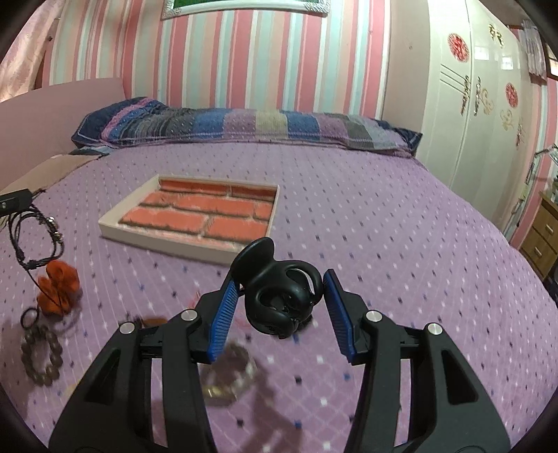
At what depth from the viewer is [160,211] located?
0.42 meters

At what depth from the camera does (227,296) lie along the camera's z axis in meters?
0.09

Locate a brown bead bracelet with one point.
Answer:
(42, 355)

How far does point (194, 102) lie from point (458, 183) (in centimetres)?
213.3

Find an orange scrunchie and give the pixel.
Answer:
[58, 287]

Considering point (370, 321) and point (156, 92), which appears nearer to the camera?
point (370, 321)

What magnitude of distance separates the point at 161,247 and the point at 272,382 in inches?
10.16

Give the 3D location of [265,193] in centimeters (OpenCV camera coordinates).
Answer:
(-3.1, -6.6, 50.0)

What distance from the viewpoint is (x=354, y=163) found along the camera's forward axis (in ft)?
2.71

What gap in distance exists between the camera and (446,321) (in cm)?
21.8

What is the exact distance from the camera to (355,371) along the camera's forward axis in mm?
179

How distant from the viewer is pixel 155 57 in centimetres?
118.2

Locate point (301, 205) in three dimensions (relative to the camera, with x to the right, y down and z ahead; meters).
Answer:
(0.053, -0.038, 0.491)

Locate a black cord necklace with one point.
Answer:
(35,237)

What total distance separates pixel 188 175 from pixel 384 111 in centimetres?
162.1

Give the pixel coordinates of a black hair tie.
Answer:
(29, 317)

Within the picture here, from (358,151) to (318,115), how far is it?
34.1 centimetres

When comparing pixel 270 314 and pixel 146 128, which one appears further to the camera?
pixel 146 128

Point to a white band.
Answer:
(227,376)

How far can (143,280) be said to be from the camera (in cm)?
26.1

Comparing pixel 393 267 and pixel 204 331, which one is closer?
pixel 204 331

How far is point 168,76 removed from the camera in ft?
4.27
